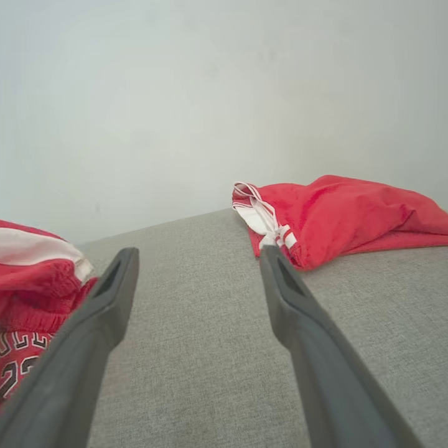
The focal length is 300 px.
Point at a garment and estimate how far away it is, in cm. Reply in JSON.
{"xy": [330, 218], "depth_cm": 29.2}
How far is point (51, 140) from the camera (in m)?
0.53
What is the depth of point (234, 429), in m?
0.18
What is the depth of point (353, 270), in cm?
27.4
